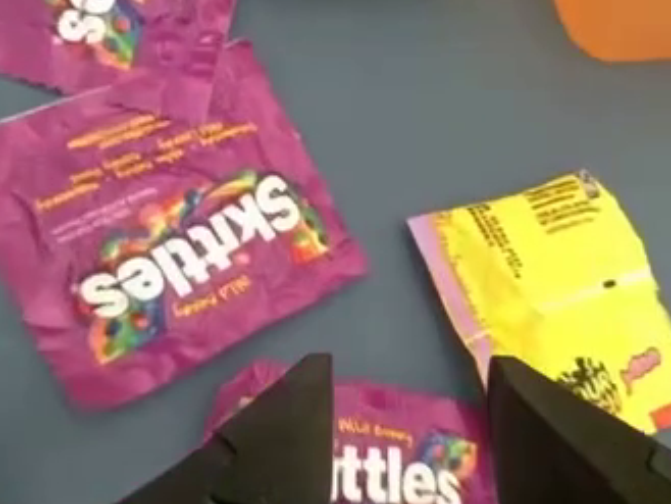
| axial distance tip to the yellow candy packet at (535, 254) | 8 centimeters |
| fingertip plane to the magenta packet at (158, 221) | 6 centimeters |
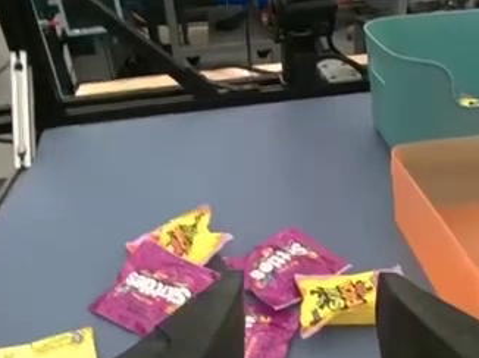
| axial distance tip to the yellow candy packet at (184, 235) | 27 centimeters |
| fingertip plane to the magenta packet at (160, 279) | 22 centimeters |
